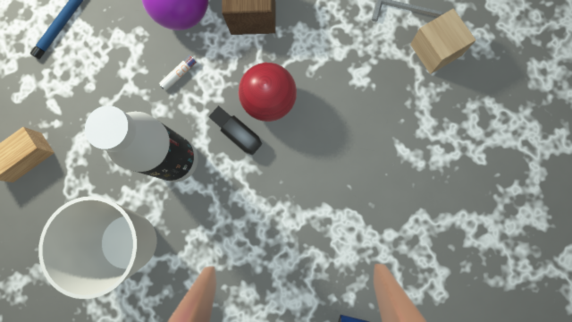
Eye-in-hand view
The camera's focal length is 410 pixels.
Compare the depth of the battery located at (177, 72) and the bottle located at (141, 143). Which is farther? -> The battery is the more distant one.
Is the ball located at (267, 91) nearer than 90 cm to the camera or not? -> yes
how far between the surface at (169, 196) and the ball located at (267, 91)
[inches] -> They're about 5.9 in apart.
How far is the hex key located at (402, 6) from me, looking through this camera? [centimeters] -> 42.5 cm or so.
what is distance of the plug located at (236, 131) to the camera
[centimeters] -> I'd say 40.3 cm.
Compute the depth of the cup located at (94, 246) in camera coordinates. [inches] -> That's 15.6 in.
